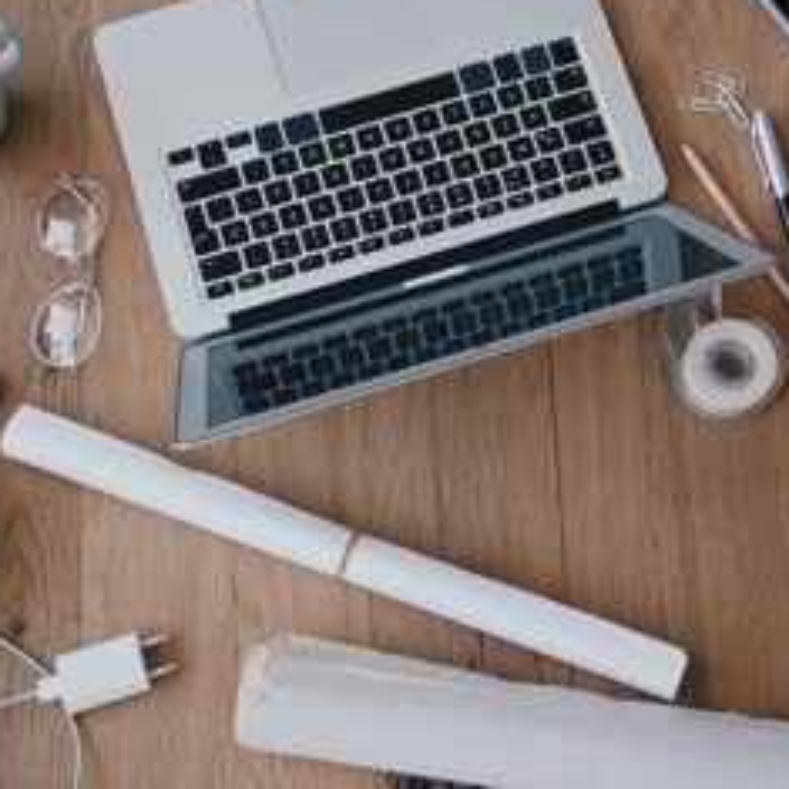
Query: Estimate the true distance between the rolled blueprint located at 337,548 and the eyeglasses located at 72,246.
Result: approximately 265 millimetres
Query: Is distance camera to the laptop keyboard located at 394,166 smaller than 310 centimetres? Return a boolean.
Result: true
